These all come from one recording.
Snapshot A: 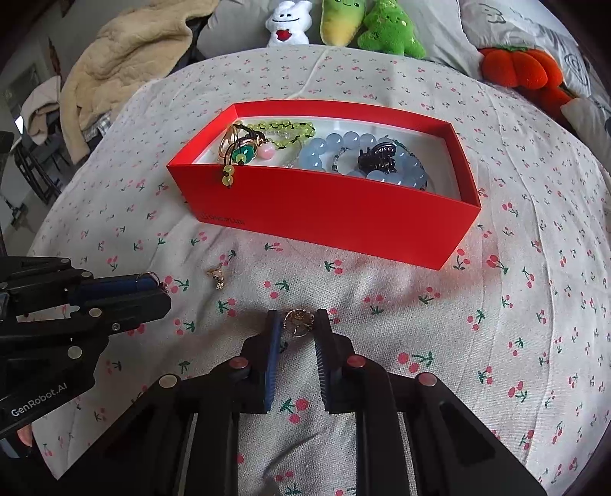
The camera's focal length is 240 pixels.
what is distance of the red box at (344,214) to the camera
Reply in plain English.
In camera coordinates, the red box at (344,214) has a depth of 11.8 centimeters.

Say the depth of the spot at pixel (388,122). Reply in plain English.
Looking through the camera, the spot at pixel (388,122) is about 14.5 centimeters away.

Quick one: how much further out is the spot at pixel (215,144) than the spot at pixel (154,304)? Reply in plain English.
Seen from the camera, the spot at pixel (215,144) lies further off than the spot at pixel (154,304) by about 4.7 centimeters.

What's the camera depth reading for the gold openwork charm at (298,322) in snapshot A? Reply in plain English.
Measured from the camera, the gold openwork charm at (298,322) in snapshot A is 12.3 centimeters away.

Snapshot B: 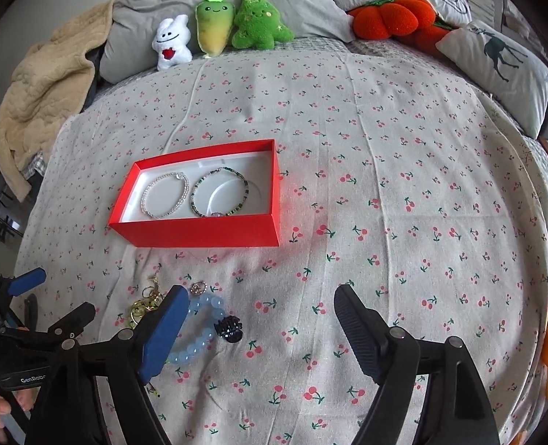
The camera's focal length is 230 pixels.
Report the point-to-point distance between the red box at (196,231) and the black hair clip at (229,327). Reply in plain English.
The straight-line distance between the red box at (196,231) and the black hair clip at (229,327) is 9.2 centimeters.

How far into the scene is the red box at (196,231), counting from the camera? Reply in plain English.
The distance between the lens and the red box at (196,231) is 20.0 centimeters.

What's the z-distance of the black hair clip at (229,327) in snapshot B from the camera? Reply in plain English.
The camera sees the black hair clip at (229,327) in snapshot B at a depth of 17.2 centimeters.

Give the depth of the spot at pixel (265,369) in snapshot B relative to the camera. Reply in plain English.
The scene depth at the spot at pixel (265,369) in snapshot B is 15.7 centimeters.

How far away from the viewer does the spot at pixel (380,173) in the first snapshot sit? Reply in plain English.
The spot at pixel (380,173) in the first snapshot sits 11.2 centimeters from the camera.

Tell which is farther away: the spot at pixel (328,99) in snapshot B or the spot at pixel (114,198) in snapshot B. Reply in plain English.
Measured from the camera, the farther of the spot at pixel (328,99) in snapshot B and the spot at pixel (114,198) in snapshot B is the spot at pixel (328,99) in snapshot B.

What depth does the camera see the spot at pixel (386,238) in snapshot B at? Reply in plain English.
From where the picture was taken, the spot at pixel (386,238) in snapshot B is about 20.4 centimeters away.

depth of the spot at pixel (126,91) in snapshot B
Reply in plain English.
Seen from the camera, the spot at pixel (126,91) in snapshot B lies at a depth of 40.4 centimeters.

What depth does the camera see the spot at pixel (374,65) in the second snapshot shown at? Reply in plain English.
From the look of it, the spot at pixel (374,65) in the second snapshot shown is 34.4 centimeters from the camera.

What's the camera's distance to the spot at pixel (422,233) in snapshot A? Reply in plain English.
The spot at pixel (422,233) in snapshot A sits 10.8 centimeters from the camera.

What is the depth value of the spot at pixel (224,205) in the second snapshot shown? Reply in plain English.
The spot at pixel (224,205) in the second snapshot shown sits 21.7 centimeters from the camera.

